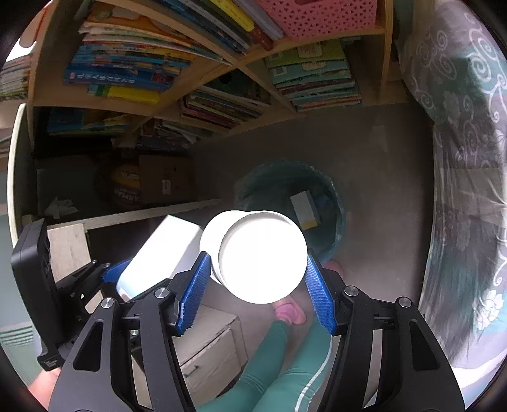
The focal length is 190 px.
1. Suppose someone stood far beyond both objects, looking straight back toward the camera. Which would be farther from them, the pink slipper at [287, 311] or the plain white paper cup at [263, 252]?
the plain white paper cup
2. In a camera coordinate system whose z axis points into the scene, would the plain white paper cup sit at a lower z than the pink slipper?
yes
